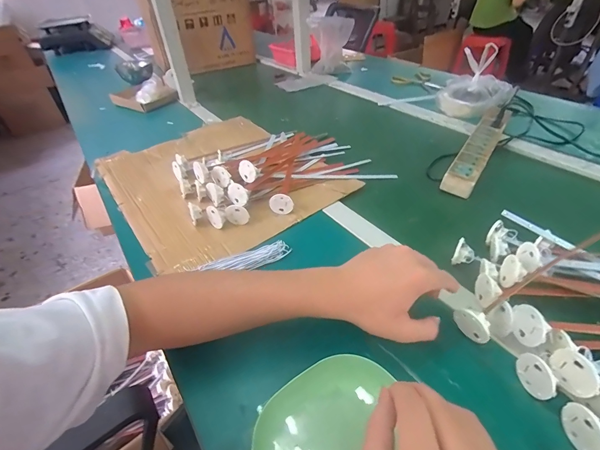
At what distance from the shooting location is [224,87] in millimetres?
1235

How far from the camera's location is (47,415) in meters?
0.260

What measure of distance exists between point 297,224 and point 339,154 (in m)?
0.246

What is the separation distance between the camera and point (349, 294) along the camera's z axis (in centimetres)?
31.0

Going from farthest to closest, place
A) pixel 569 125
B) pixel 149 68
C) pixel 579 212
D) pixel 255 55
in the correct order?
pixel 255 55
pixel 149 68
pixel 569 125
pixel 579 212

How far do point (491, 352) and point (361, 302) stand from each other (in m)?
0.155

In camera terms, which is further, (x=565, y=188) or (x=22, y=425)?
(x=565, y=188)

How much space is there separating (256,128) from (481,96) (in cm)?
54.8

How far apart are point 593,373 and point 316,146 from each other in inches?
22.80

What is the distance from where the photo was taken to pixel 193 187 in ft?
1.937

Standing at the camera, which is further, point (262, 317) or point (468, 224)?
point (468, 224)

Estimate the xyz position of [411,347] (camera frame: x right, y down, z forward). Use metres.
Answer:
(0.120, 0.131, 0.343)

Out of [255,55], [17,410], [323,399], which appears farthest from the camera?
[255,55]

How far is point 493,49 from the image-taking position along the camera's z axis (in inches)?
30.32

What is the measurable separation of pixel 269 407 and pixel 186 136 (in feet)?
2.280

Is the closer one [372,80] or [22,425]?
[22,425]

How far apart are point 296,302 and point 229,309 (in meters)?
0.067

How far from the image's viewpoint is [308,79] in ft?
3.945

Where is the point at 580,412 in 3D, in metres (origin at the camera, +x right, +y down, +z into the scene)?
(0.232, 0.155, 0.264)

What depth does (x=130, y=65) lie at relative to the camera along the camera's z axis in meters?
1.224

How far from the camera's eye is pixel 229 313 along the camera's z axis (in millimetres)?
317

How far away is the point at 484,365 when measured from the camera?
328mm

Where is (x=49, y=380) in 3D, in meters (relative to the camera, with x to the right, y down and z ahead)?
(-0.196, 0.121, 0.246)
